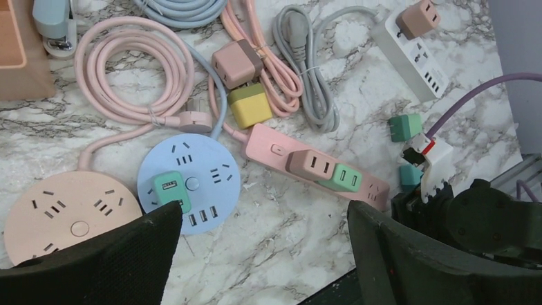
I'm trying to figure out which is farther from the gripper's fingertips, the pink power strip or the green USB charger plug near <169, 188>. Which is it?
the pink power strip

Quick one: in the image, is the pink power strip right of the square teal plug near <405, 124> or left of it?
left

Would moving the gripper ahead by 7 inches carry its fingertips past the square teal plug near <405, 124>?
no

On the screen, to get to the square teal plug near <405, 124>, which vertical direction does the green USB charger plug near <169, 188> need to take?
up

